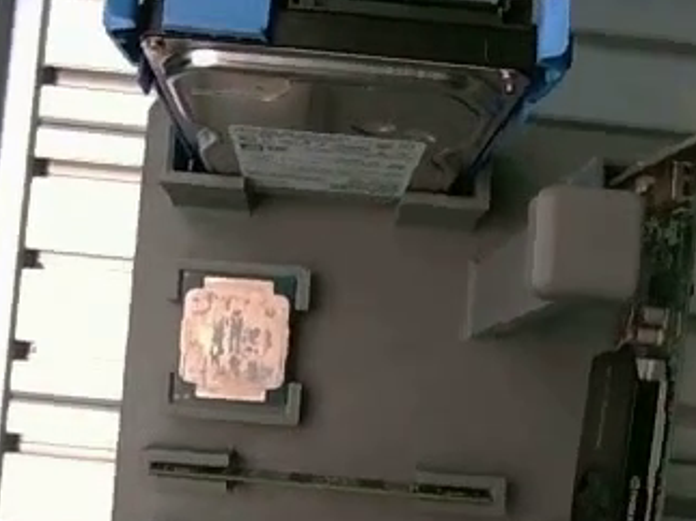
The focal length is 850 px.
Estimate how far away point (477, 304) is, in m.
0.351
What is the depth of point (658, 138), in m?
0.371
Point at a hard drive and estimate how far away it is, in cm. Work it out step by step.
Pixel: (317, 87)
Opposite edges: (128, 57), (532, 104)
Apparent size = √((532 - 128)² + (104 - 57)²) = 407 px
Actual size ≈ 11.1 cm
Distance = focal length · actual size / apparent size = 850 · 11.1 / 407 = 23.2 cm
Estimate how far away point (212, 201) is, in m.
0.347
